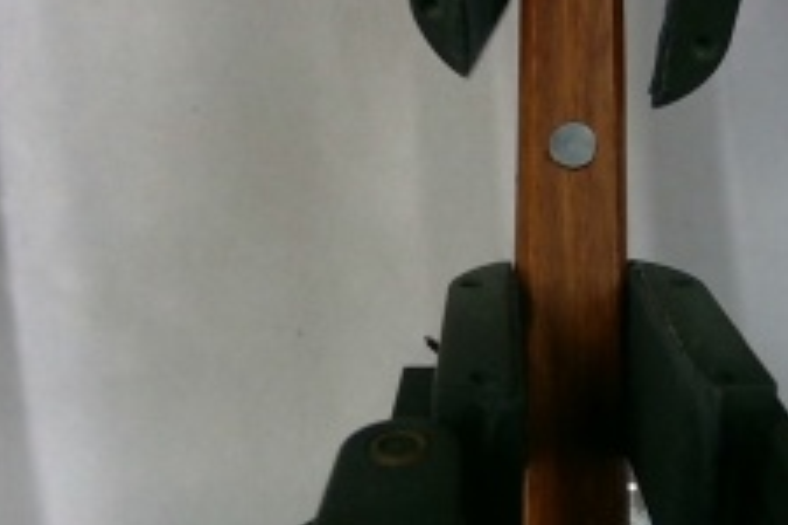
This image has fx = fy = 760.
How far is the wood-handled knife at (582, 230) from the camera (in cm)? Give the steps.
True size ~ 1.2 cm
Opposite edges: (516, 231), (624, 230)
Size in the image = sqrt((624 - 516)**2 + (231 - 230)**2) = 108 px
Distance = focal length * true size / size in the image = 760 * 1.2 / 108 = 8.4 cm
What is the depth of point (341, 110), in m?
0.164
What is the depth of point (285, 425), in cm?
16.7
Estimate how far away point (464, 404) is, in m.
0.069
